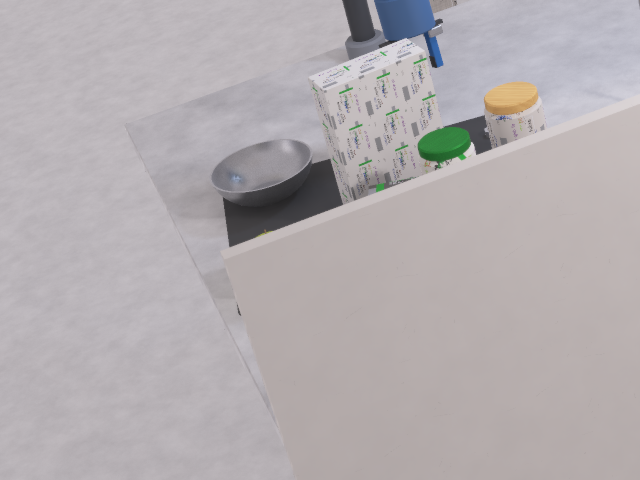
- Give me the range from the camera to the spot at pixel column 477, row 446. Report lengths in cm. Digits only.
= 175
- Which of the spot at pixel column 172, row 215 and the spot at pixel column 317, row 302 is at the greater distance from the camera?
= spot at pixel column 172, row 215
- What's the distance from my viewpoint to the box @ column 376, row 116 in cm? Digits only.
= 215
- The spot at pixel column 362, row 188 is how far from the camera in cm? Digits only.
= 219
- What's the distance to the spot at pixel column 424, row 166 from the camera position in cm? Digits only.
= 205
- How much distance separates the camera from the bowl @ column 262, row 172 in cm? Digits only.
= 240
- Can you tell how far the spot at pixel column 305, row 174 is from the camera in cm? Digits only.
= 230
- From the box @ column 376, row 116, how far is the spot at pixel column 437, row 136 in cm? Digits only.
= 12
